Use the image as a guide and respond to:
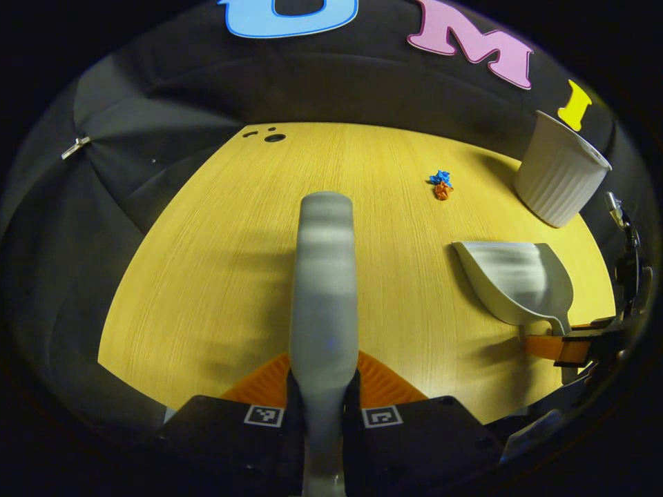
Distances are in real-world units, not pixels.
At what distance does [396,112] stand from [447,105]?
154 mm

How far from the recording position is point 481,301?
22.7 cm

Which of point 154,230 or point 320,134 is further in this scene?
point 320,134

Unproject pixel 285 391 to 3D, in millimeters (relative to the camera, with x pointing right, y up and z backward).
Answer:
(-21, -79, -85)

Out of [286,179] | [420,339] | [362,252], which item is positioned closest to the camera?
[420,339]

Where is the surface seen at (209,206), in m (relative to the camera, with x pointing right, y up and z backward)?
(-0.201, 0.081, -0.320)

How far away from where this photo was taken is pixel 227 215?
0.31 m

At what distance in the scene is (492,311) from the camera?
21.2 centimetres

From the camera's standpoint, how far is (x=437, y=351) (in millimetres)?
193

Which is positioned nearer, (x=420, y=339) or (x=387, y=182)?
(x=420, y=339)

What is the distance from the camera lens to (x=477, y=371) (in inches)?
6.75

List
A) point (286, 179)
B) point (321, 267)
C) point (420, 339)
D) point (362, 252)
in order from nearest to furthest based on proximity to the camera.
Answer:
1. point (321, 267)
2. point (420, 339)
3. point (362, 252)
4. point (286, 179)

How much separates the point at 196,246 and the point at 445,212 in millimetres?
386

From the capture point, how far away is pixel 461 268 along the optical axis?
0.26 metres

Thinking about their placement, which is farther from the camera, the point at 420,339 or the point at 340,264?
the point at 420,339

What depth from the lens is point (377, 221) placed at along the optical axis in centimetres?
30.6

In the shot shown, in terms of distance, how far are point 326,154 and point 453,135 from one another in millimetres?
417

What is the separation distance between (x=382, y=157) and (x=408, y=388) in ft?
1.49

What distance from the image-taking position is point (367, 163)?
40.3 centimetres

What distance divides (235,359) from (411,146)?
58.7 centimetres

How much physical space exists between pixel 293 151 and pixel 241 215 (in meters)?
0.23

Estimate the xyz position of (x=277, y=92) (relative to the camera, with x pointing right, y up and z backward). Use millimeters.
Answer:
(-129, 456, -418)

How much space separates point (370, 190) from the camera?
350 mm
